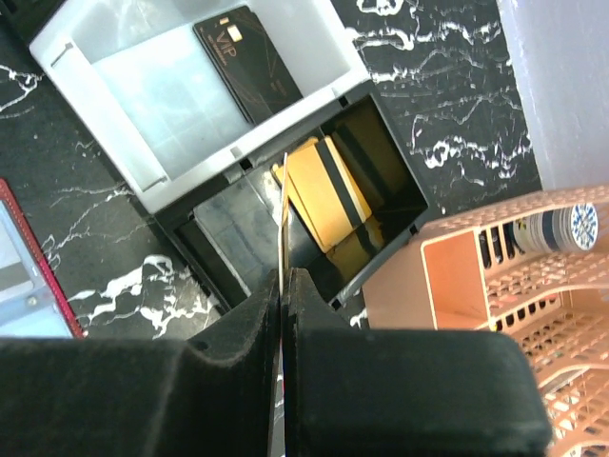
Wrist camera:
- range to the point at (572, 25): 44.1 centimetres
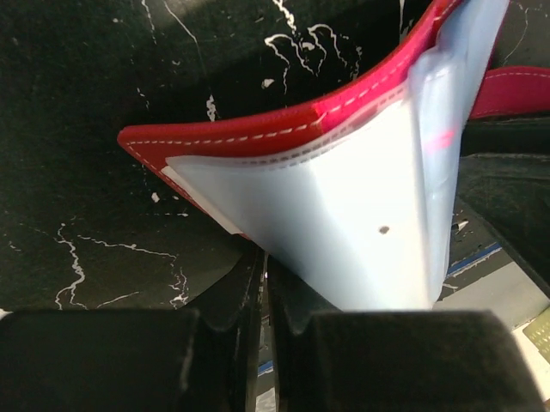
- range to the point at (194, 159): 9.0 centimetres
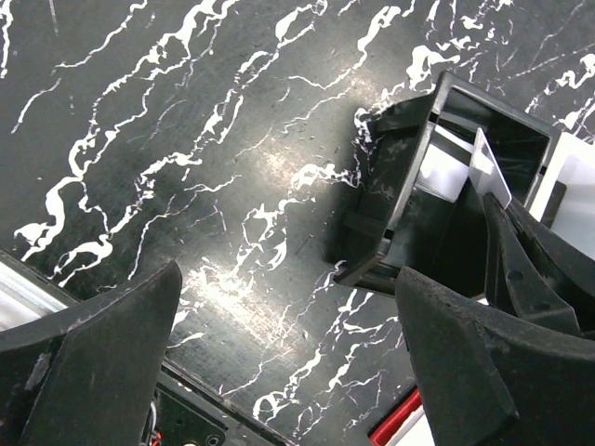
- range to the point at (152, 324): 12.0 centimetres
